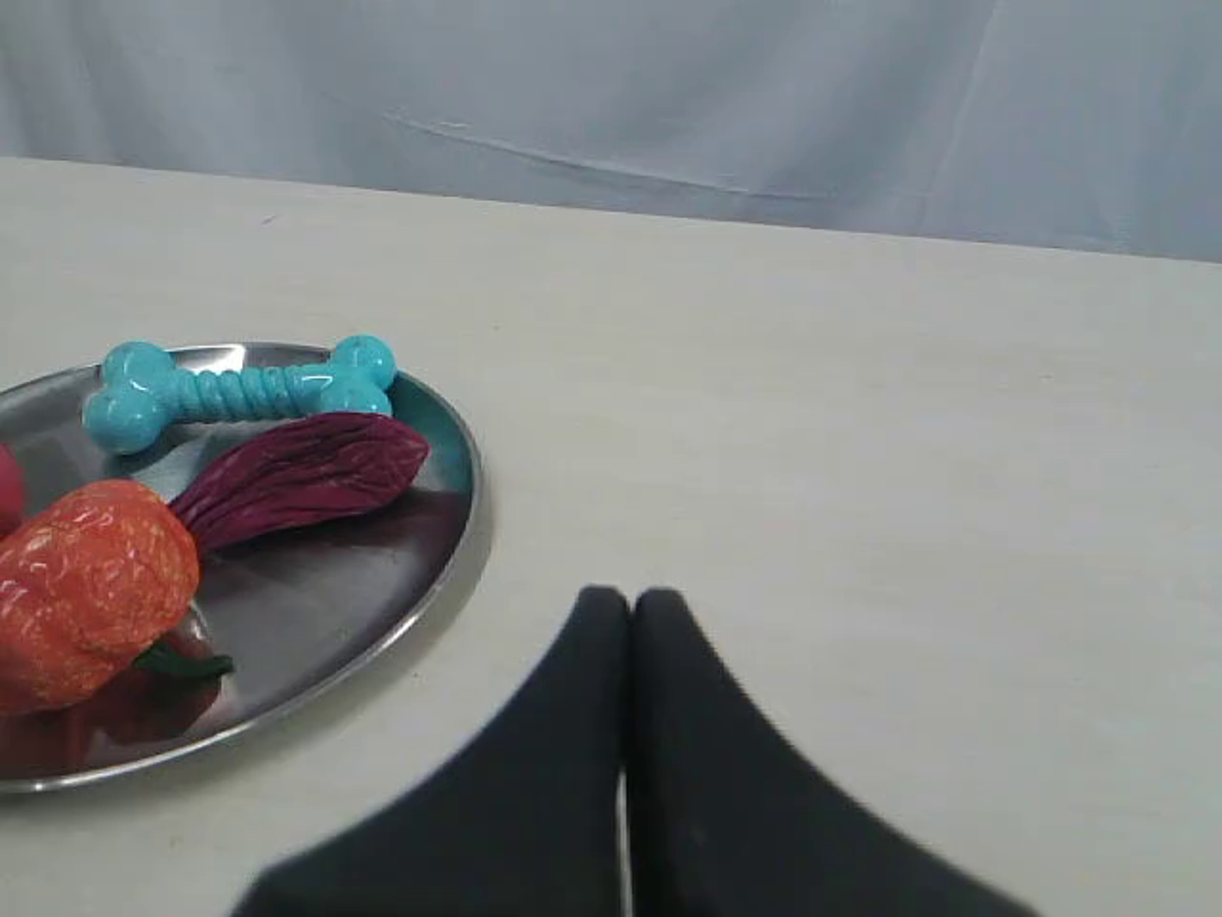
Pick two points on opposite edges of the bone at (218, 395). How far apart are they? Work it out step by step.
True size ≈ 13.1 cm
Endpoints: (88, 399), (384, 391)
Size in the image = sqrt((384 - 88)^2 + (399 - 391)^2) = 296 px
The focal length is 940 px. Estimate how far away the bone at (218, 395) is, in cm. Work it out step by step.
Depth = focal length * true size / size in the image = 940 * 13.1 / 296 = 41.6 cm
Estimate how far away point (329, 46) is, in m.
0.805
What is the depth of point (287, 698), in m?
0.321
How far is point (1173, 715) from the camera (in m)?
0.327
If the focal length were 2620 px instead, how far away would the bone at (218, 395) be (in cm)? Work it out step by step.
Depth = focal length * true size / size in the image = 2620 * 13.1 / 296 = 116.0 cm
